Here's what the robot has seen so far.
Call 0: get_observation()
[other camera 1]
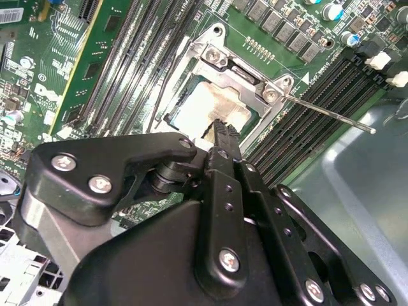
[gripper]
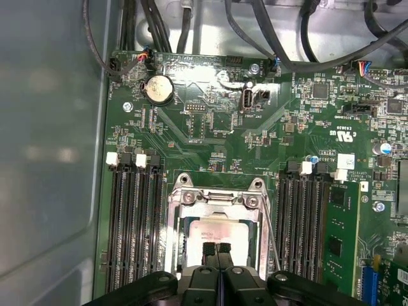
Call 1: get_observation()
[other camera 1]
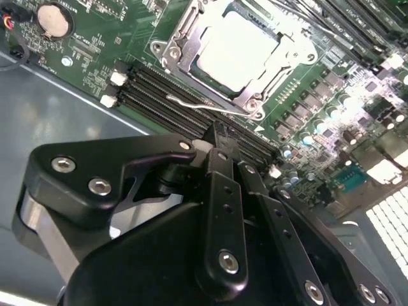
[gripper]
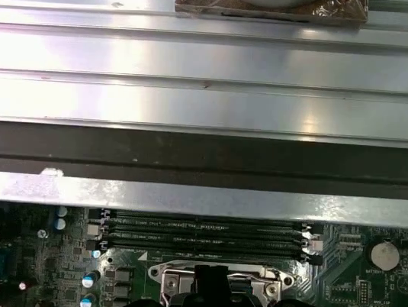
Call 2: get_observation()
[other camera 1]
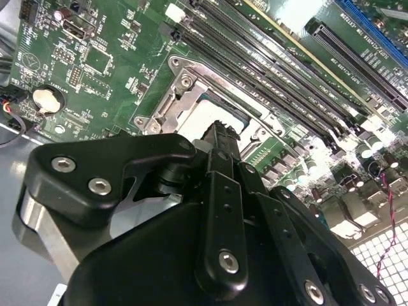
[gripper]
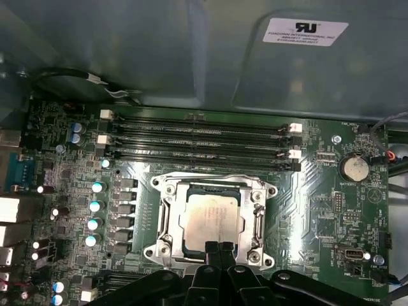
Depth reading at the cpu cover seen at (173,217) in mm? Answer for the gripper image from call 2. From the lens, the cpu cover seen at (173,217) is about 196mm away.
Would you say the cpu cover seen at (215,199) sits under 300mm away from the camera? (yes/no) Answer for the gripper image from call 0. yes
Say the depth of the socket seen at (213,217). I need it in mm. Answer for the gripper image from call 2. The photo places the socket seen at (213,217) at a depth of 194mm.
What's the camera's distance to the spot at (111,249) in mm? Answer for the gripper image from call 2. The distance between the lens and the spot at (111,249) is 199mm.
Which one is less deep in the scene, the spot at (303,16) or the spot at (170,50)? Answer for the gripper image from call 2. Of the two, the spot at (303,16) and the spot at (170,50), the one nearest the camera is the spot at (303,16).
